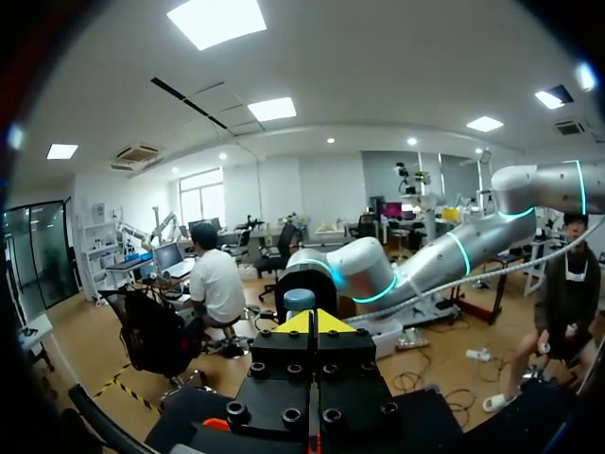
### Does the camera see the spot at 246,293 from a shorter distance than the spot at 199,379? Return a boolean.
false

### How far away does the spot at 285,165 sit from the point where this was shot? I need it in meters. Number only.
4.72

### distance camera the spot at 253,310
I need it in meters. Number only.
2.32

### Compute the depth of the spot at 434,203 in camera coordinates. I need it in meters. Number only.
1.59

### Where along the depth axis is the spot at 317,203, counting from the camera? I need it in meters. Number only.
4.87

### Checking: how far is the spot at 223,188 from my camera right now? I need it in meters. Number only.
4.86

